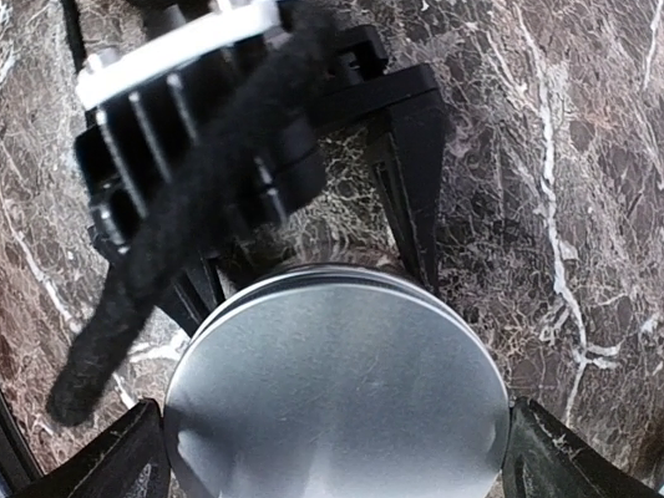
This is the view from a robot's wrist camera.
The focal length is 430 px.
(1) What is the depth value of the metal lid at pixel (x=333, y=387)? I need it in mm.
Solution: 89
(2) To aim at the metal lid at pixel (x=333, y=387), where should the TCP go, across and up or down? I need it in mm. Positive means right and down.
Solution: (+0, -13)
